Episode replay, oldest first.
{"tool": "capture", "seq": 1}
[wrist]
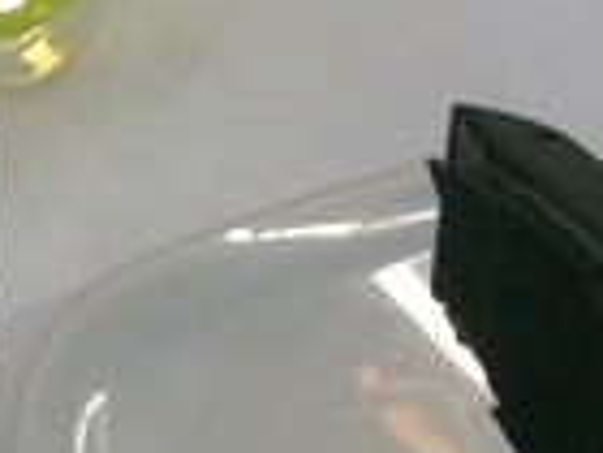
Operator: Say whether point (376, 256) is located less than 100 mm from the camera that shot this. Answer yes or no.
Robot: No.
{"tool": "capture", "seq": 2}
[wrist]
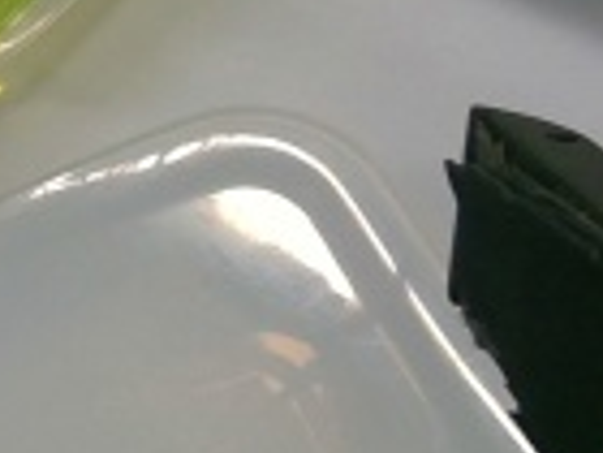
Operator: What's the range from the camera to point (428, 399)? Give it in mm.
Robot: 222
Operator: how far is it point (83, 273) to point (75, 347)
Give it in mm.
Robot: 18
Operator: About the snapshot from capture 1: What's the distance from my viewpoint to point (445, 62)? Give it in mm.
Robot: 245
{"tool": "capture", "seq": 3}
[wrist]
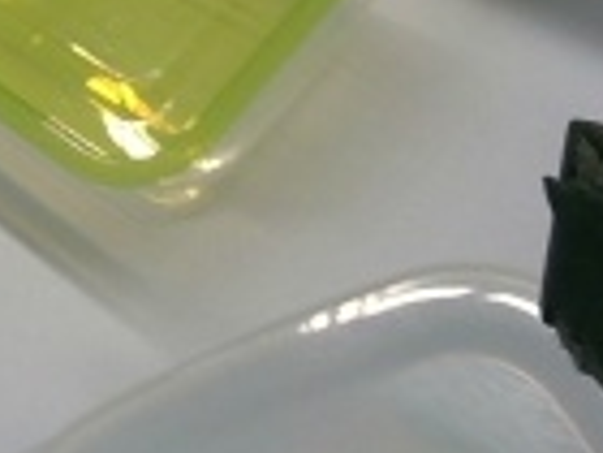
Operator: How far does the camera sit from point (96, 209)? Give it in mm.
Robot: 255
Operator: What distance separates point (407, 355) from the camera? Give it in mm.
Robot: 232
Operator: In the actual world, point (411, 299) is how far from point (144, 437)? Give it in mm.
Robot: 72
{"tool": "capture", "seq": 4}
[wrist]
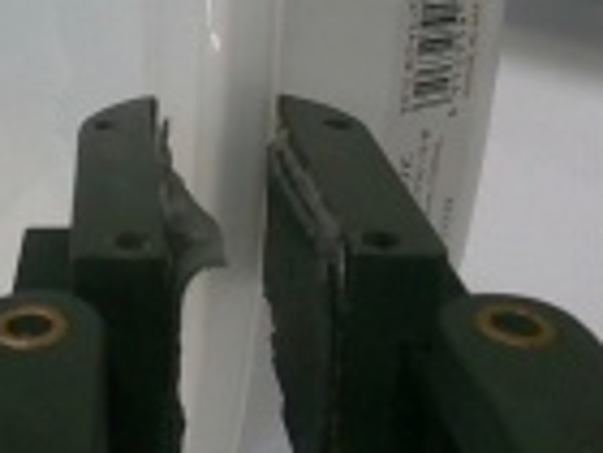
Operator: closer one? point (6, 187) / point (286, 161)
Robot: point (286, 161)
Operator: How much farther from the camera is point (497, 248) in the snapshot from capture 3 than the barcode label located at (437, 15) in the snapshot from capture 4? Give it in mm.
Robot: 93
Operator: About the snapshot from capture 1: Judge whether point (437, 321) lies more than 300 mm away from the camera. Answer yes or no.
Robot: No.
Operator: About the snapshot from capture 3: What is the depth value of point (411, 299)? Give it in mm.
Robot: 237
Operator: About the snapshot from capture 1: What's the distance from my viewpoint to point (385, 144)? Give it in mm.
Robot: 236
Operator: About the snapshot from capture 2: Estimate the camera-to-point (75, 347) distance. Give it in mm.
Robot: 224
